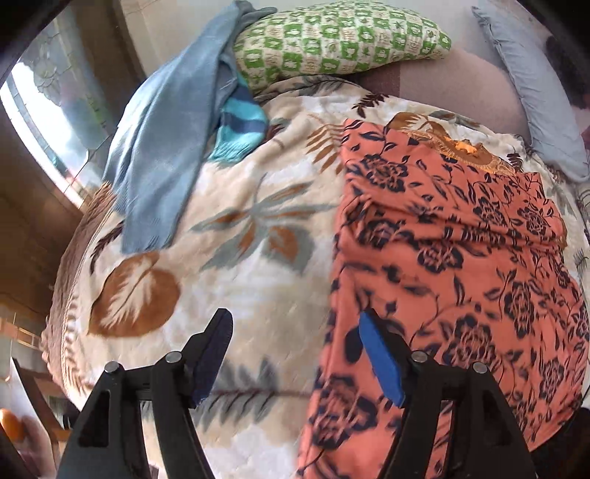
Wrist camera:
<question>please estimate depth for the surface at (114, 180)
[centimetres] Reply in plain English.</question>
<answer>The range from the camera to the surface at (114, 180) is 32.6 cm.</answer>
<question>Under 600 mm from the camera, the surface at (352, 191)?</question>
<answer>yes</answer>
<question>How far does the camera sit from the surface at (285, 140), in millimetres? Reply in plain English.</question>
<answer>The z-distance from the camera to the surface at (285, 140) is 321 mm.</answer>
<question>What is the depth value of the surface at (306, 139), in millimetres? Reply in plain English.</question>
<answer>The surface at (306, 139) sits 332 mm from the camera.</answer>
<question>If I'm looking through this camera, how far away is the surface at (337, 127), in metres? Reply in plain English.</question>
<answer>The camera is separated from the surface at (337, 127) by 0.348 m.</answer>
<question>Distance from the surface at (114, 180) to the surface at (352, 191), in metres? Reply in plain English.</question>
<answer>The vector from the surface at (352, 191) to the surface at (114, 180) has a length of 0.438 m.</answer>
